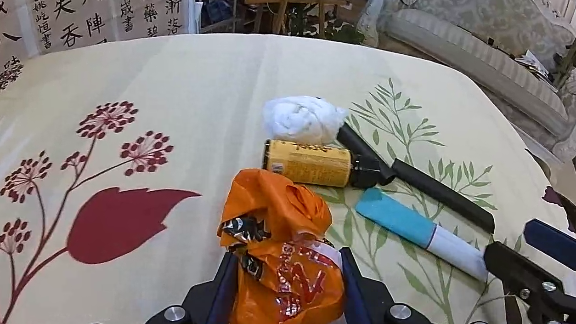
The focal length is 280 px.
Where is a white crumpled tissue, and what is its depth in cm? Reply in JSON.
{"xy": [303, 120], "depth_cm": 16.3}
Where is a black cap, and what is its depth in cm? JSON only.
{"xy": [367, 172], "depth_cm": 16.4}
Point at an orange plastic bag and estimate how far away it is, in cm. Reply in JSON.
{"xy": [283, 271], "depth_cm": 9.6}
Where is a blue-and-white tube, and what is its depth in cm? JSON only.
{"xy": [416, 232], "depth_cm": 14.9}
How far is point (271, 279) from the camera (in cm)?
9.5
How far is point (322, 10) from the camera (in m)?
1.158
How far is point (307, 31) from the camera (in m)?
1.305
